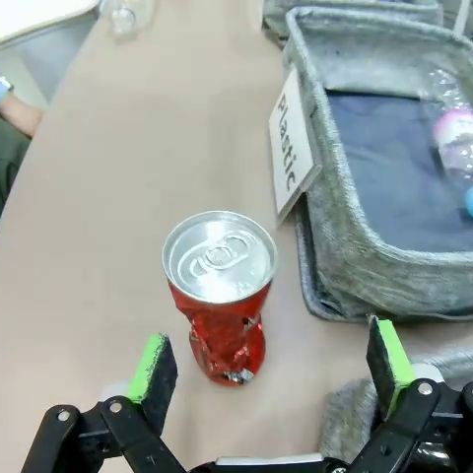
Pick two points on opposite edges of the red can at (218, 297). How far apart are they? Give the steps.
Real span ≈ 4.1 cm
Opposite edges: (171, 291), (263, 303)
Span in pixels = √((263 - 171)² + (303 - 291)²) = 93 px
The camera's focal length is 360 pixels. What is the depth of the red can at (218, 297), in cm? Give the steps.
Depth = focal length · real span / span in pixels = 360 · 4.1 / 93 = 15.9 cm
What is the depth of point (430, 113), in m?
0.328
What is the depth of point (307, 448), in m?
0.212
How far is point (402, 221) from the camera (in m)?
0.277
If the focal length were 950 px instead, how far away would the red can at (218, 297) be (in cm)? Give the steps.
Depth = focal length · real span / span in pixels = 950 · 4.1 / 93 = 41.9 cm
